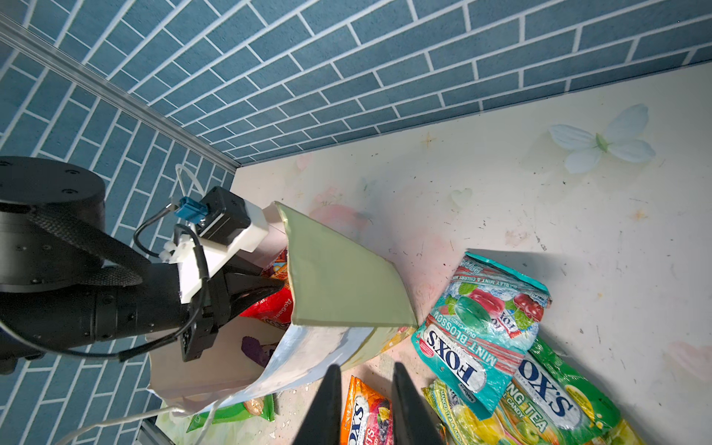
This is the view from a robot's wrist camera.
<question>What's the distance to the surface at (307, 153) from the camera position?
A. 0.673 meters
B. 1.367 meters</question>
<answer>A</answer>
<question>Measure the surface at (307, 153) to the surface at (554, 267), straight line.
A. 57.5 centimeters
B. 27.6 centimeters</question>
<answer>A</answer>
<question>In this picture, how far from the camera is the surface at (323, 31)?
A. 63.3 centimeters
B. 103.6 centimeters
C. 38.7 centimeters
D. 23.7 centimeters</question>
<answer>C</answer>
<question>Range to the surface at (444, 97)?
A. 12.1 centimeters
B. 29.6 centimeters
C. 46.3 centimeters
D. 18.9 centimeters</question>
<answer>C</answer>
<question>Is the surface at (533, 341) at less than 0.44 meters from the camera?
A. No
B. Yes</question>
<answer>B</answer>
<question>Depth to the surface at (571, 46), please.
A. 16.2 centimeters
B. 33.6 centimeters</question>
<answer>B</answer>
